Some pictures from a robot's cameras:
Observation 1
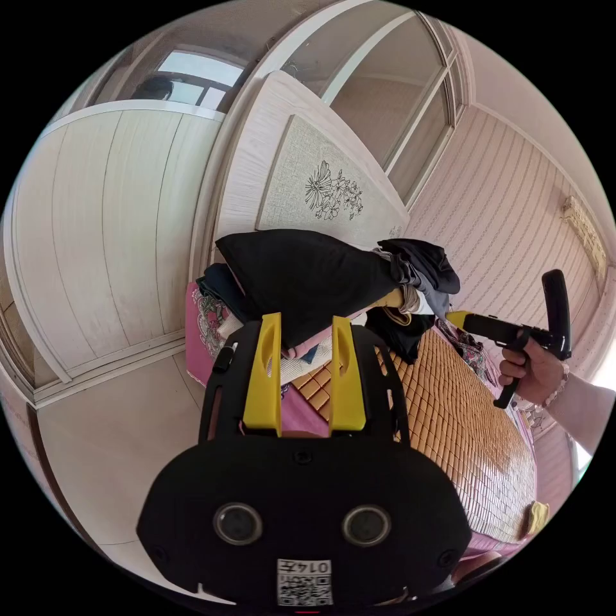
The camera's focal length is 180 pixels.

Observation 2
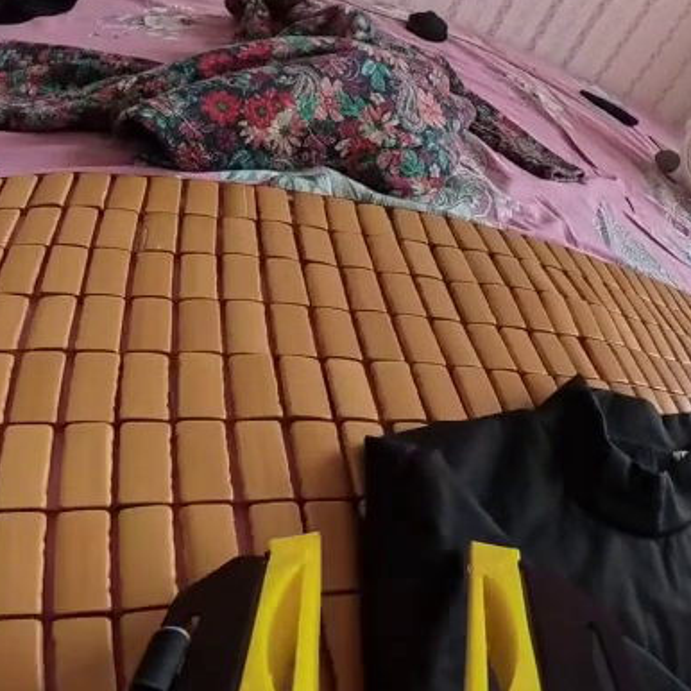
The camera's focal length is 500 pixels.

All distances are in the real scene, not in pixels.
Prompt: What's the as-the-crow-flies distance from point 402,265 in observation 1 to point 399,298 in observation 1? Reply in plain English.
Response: About 0.091 metres apart.

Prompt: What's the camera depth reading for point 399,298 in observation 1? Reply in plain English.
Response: Around 0.451 metres.

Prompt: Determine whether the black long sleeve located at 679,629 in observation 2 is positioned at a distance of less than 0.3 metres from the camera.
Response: yep

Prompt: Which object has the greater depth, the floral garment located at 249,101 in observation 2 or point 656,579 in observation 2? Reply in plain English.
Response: The floral garment located at 249,101 in observation 2, I'd say.

